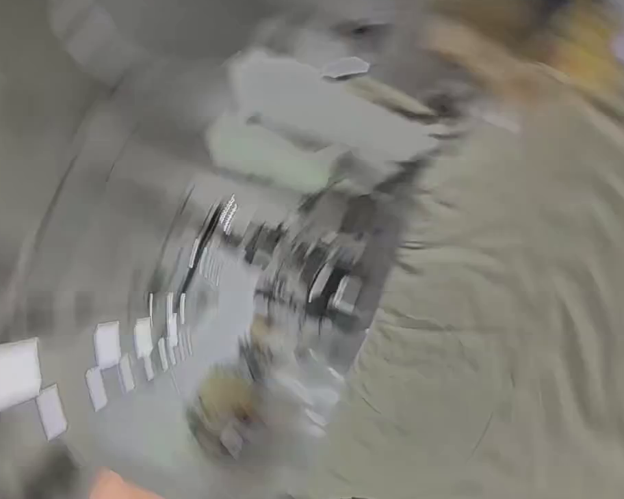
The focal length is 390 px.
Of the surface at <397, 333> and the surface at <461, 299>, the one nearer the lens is the surface at <461, 299>.
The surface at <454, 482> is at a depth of 456 mm.
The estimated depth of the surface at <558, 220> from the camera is 529 mm.
